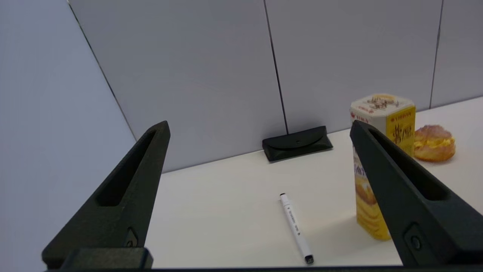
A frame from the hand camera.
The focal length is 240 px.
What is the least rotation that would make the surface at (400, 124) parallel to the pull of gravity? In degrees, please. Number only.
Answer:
1
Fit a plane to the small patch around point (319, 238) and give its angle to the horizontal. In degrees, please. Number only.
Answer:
0
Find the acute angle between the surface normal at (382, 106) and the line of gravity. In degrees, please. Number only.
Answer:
1
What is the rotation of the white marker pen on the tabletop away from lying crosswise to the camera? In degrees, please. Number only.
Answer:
84
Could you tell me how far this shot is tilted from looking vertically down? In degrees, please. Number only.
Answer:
65
